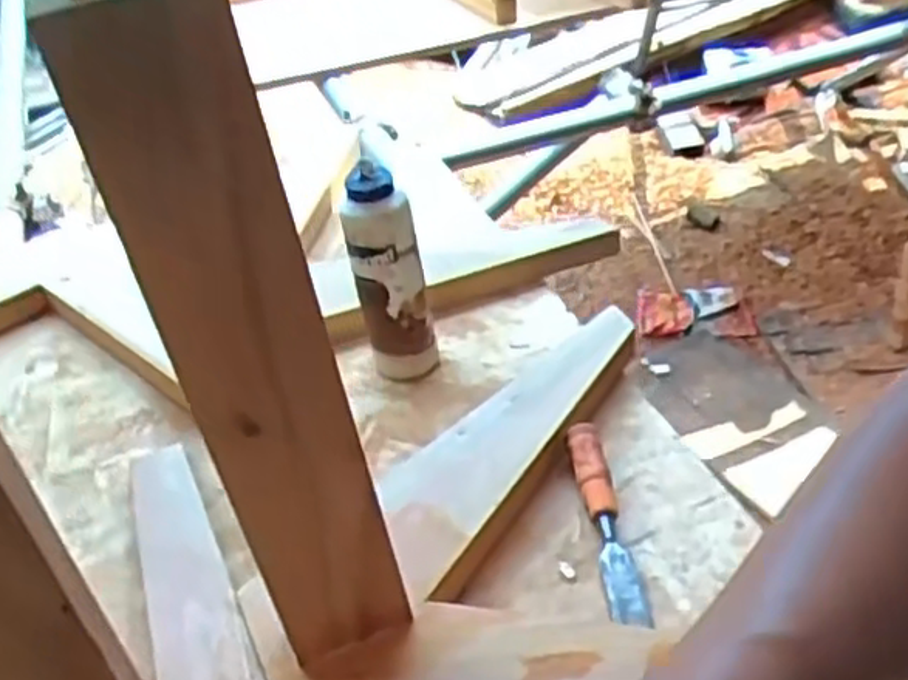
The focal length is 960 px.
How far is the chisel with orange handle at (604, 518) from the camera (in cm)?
71.5
